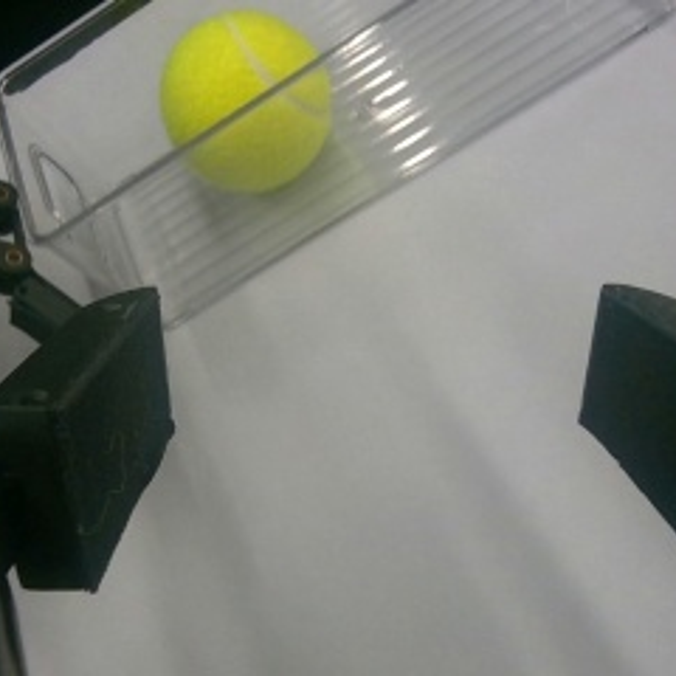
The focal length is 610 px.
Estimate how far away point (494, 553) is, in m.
0.183
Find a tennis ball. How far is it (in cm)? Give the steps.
Position in the image: (238, 54)
Edges: (161, 101), (328, 101)
Size in the image = 328 - 161 = 167 px
Real size ≈ 6.3 cm
Depth = focal length × real size / size in the image = 610 × 6.3 / 167 = 23.0 cm
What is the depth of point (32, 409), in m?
0.068
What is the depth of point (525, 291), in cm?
21.5
